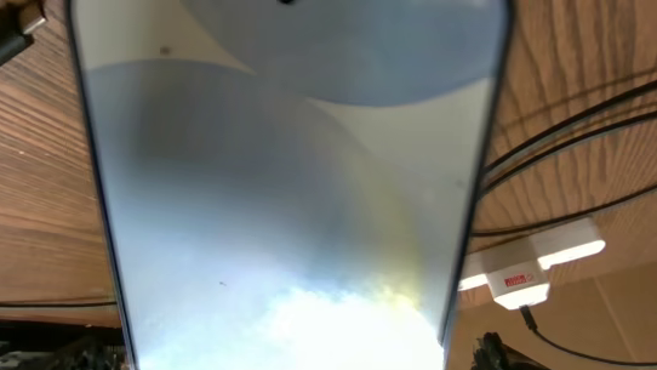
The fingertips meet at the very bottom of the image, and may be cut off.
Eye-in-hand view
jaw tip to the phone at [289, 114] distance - 0.058 m
